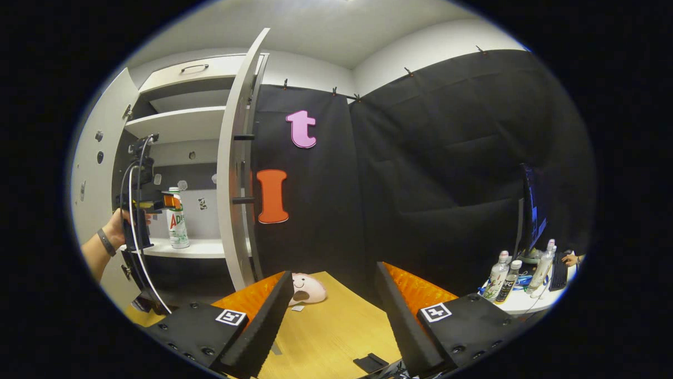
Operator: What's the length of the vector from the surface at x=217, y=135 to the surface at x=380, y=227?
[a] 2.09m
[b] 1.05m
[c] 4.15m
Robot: [b] 1.05m
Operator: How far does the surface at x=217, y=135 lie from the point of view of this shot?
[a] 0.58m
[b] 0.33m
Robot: [a] 0.58m
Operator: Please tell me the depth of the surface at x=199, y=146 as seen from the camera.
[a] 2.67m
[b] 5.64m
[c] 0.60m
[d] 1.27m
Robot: [c] 0.60m
